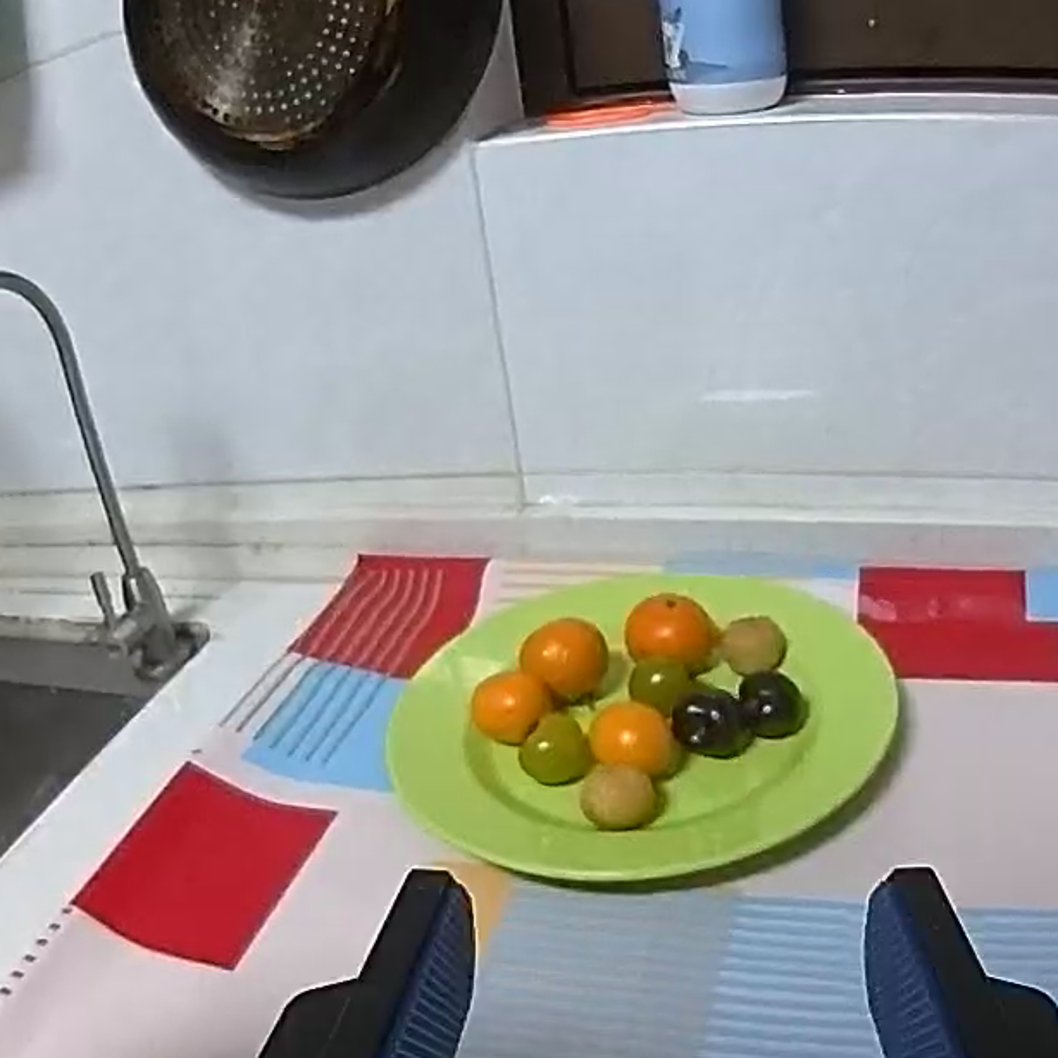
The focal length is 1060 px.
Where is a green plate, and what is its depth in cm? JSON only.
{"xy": [466, 790], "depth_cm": 41.3}
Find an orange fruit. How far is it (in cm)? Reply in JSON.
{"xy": [504, 703], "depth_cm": 44.1}
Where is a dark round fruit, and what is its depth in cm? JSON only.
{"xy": [772, 703], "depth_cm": 43.1}
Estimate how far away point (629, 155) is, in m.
0.475
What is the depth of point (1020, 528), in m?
0.509
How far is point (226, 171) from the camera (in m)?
0.498
